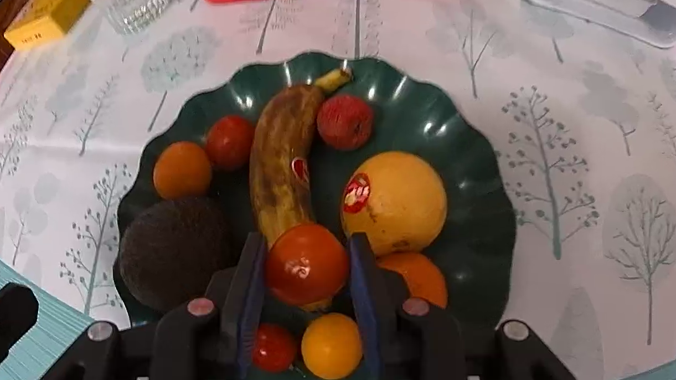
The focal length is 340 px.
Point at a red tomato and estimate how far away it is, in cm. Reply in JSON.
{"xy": [306, 263], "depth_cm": 10.6}
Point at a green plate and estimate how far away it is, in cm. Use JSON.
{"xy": [482, 172], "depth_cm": 17.6}
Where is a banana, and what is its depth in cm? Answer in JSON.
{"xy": [280, 172], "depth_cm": 17.9}
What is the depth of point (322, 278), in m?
0.106
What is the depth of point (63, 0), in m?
0.377
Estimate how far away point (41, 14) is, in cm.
37.0
